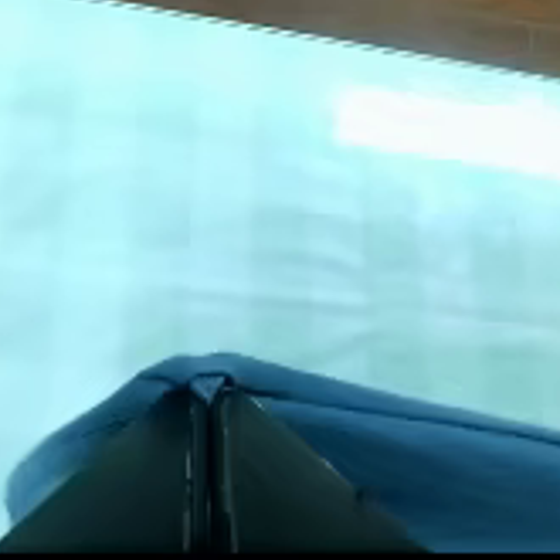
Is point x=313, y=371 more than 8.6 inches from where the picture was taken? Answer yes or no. Yes.
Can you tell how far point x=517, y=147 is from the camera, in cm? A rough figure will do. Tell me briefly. The estimated depth of point x=517, y=147 from the camera is 60 centimeters.
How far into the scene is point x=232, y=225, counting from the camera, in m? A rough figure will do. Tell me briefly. Point x=232, y=225 appears at a camera distance of 0.51 meters.
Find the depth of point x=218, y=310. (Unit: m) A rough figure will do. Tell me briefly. The distance from the camera to point x=218, y=310 is 0.49 meters.
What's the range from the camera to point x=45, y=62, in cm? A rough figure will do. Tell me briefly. The z-distance from the camera to point x=45, y=62 is 51 centimeters.
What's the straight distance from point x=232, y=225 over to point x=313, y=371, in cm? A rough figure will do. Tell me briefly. The straight-line distance between point x=232, y=225 and point x=313, y=371 is 10 centimeters.
